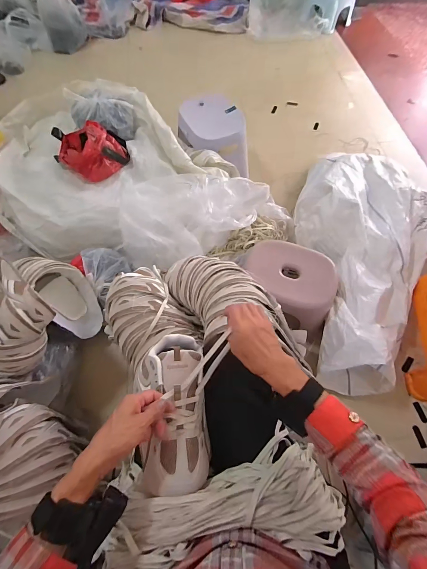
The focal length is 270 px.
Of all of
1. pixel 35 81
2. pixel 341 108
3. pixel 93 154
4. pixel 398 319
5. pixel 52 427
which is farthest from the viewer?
pixel 35 81

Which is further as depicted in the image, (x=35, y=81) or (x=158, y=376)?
(x=35, y=81)

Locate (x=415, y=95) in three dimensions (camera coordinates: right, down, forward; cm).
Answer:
(113.8, -106.9, 154.6)

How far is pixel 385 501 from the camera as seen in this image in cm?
28.8

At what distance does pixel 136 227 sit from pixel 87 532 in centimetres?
67.9

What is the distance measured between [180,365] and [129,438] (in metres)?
0.131

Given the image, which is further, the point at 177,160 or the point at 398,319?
the point at 177,160

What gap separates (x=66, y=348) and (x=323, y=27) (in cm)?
233.8

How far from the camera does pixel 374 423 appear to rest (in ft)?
2.789

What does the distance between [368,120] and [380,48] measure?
2.763 ft

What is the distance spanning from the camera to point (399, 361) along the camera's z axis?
2.943ft

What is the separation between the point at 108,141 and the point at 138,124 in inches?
9.75

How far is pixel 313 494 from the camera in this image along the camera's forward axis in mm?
396

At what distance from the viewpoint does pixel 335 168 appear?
103.5cm

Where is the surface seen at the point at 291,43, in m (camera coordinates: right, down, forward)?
(0.488, -1.498, 1.706)

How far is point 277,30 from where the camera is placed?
1.745 m

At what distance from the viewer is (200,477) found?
40.5 centimetres

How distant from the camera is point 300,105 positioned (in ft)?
4.812

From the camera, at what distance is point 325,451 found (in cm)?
34.4

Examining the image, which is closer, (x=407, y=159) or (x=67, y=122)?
(x=67, y=122)

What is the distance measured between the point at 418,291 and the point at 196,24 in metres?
2.177

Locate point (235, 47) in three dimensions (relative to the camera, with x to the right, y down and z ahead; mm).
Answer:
(140, -1486, 1719)

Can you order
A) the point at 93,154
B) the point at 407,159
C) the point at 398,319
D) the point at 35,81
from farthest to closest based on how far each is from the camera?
the point at 35,81
the point at 407,159
the point at 93,154
the point at 398,319
